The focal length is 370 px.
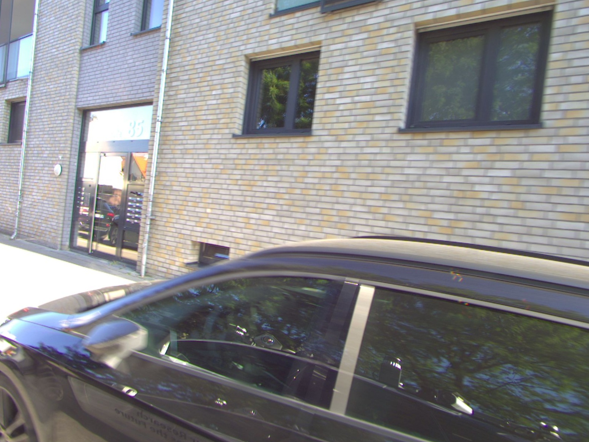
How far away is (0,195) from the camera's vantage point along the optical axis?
10.3 m

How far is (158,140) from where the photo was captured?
679cm

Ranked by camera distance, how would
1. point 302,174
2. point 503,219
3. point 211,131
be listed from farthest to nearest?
point 211,131 → point 302,174 → point 503,219

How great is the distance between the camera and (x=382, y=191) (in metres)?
4.68

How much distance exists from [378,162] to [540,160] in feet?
5.45

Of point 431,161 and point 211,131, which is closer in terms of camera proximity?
point 431,161

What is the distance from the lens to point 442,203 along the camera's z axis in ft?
14.2

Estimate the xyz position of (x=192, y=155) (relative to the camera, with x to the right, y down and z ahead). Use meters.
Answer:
(-1.78, -1.09, 6.35)

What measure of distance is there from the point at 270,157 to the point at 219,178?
1014 mm

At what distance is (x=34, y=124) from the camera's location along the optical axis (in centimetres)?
941

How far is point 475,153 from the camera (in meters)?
4.20

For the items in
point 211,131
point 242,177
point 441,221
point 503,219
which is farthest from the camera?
point 211,131

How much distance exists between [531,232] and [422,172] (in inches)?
49.3

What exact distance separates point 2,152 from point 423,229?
11.8 metres

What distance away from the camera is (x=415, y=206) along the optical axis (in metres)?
4.47

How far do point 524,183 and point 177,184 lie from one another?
5.17m

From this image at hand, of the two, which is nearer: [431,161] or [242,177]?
[431,161]

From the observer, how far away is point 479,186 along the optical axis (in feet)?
13.6

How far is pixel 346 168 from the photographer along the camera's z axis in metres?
4.93

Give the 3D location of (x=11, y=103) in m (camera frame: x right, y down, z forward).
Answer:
(-8.39, -3.34, 10.56)

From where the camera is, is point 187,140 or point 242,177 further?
point 187,140

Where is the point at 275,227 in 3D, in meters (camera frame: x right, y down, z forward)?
(-0.28, 0.09, 5.42)

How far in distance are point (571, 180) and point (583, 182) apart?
0.32ft
